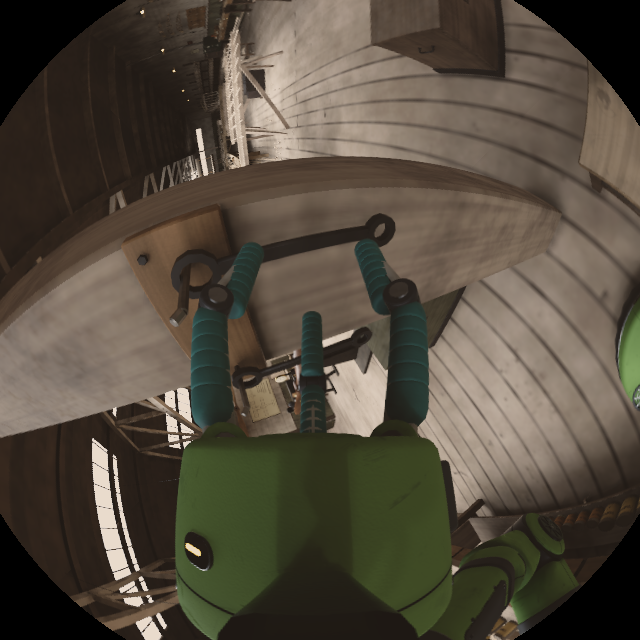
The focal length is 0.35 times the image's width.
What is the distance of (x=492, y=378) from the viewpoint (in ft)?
4.052

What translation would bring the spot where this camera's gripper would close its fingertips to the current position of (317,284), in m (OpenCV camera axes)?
(0.003, -0.022, 0.137)

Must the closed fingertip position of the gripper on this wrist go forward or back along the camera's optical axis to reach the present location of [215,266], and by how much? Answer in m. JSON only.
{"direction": "forward", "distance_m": 0.023}

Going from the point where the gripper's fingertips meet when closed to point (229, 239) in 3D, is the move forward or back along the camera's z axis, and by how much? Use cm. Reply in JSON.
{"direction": "forward", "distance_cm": 5.4}

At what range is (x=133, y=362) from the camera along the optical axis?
0.216 meters

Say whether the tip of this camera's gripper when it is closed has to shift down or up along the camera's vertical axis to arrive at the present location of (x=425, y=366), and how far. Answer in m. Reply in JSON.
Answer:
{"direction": "down", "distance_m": 0.035}

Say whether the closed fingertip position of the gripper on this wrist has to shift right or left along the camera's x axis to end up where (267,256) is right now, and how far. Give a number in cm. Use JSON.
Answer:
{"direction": "left", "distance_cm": 3.5}

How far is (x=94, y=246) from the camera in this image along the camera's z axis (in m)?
0.135

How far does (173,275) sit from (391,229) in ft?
0.630

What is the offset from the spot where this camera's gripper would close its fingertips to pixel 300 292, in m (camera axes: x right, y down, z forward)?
(-0.017, -0.012, 0.135)

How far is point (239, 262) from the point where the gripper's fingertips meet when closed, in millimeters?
44

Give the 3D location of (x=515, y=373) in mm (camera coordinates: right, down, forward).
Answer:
(1260, 345, 1037)

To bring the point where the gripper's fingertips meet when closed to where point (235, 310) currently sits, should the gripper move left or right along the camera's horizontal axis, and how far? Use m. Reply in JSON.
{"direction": "left", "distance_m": 0.029}

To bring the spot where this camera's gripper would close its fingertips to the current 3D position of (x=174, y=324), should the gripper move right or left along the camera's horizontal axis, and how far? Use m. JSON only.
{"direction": "left", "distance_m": 0.083}

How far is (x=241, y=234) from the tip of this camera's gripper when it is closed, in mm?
103

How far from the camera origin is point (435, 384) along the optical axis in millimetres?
1890

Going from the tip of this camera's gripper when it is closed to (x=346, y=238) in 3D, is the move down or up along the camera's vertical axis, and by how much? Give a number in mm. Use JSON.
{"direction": "up", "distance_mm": 50}

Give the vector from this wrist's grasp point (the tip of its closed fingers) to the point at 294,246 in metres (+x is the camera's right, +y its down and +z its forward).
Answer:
(-0.014, -0.038, 0.042)
